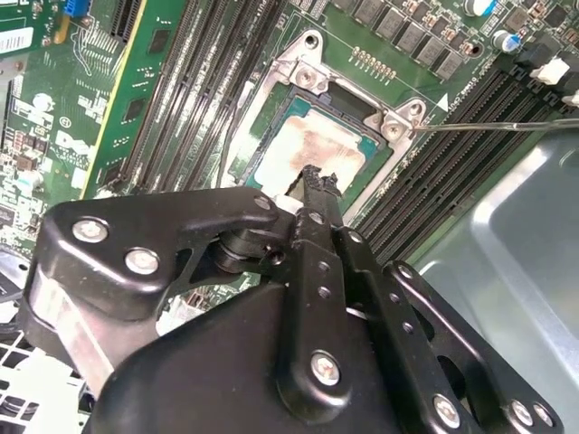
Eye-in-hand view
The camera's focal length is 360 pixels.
Q1. Estimate depth: pixel (536, 345).
Options: 0.136 m | 0.067 m
A1. 0.136 m

Q2. 0.1 m: is the cpu at (311, 146) farther than that from the camera?
Options: Yes | No
A2. Yes

Q3. distance camera pixel (447, 25)
Options: 0.232 m | 0.143 m | 0.606 m | 0.375 m
A3. 0.143 m

Q4. between pixel (495, 329) and pixel (206, 328) which is further from camera
Options: pixel (495, 329) | pixel (206, 328)
A4. pixel (495, 329)

Q5. Give me the range from the camera to pixel (123, 122).
Options: 0.145 m | 0.050 m | 0.247 m | 0.085 m
A5. 0.145 m

Q6. For this image, determine the depth of pixel (387, 72).
Options: 0.097 m | 0.245 m | 0.154 m
A6. 0.154 m

Q7. Q: distance between pixel (447, 25) and the cpu at (311, 146)?
Options: 0.073 m | 0.105 m
A7. 0.073 m

